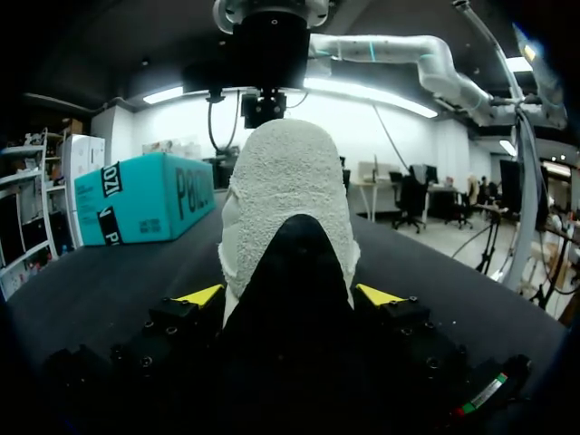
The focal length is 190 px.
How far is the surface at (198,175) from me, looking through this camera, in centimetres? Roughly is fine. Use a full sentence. From the viewpoint of this photo, the surface at (198,175) is 46 centimetres away.
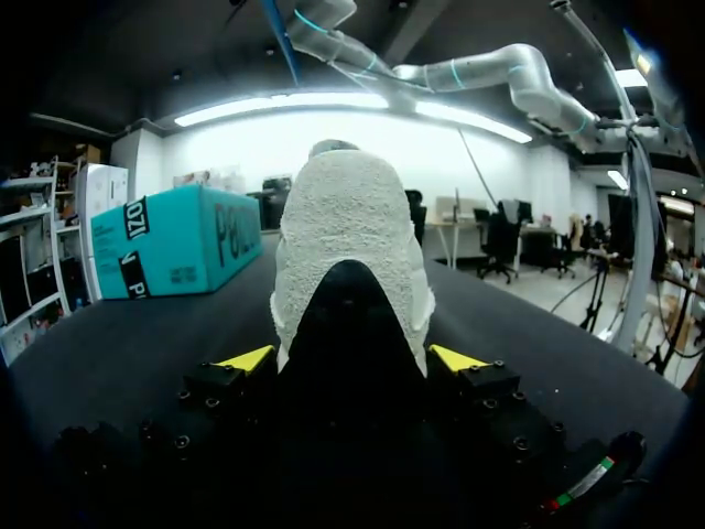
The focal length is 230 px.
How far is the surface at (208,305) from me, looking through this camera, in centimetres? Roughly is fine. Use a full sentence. From the viewpoint of this photo, the surface at (208,305) is 25 centimetres away.
